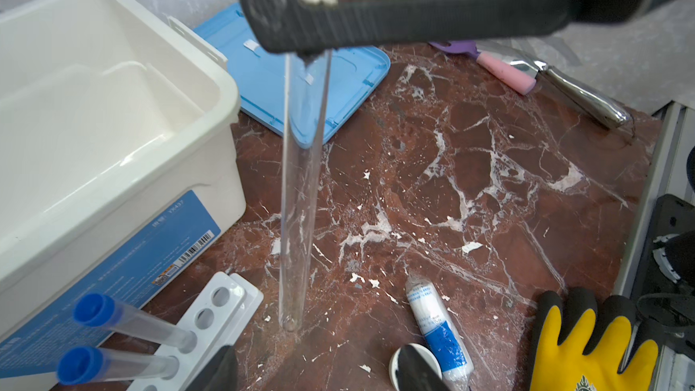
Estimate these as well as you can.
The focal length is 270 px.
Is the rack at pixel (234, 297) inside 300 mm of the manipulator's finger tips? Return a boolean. True
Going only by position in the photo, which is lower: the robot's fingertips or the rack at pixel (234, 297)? The robot's fingertips
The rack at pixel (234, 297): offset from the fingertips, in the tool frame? 77 mm to the left / 99 mm down / 133 mm forward
